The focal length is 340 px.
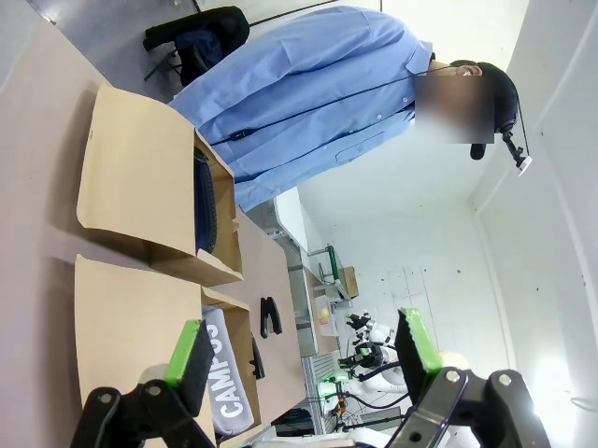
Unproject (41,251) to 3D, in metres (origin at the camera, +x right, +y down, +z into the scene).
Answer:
(-0.277, 0.024, 0.291)

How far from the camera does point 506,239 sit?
3.359 metres

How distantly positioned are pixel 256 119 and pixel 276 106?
2.11 inches

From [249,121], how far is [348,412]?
7.853 feet

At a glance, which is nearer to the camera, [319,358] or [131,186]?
[131,186]

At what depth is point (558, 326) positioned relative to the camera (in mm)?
2351

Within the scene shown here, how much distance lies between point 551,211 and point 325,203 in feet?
8.239

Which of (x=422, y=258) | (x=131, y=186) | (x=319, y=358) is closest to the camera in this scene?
(x=131, y=186)

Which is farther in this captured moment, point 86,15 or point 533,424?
point 86,15

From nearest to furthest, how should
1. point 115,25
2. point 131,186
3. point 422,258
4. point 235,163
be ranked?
1. point 131,186
2. point 235,163
3. point 115,25
4. point 422,258

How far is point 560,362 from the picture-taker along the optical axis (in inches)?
88.93

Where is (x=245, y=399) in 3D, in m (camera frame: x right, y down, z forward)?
(-0.085, 0.273, 0.489)

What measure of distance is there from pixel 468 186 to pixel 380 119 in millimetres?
3634

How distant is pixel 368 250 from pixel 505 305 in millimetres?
1836

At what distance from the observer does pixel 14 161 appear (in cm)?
26.6

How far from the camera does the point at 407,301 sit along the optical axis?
3.722 metres

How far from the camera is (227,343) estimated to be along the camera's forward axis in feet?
1.640

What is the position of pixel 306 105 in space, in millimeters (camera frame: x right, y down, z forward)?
(19, -280, 737)

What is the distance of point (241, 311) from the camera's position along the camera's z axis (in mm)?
615

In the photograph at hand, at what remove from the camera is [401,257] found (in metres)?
3.966

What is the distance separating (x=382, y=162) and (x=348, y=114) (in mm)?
2852

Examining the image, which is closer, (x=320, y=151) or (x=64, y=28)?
(x=320, y=151)

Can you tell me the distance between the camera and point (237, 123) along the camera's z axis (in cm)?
75.0
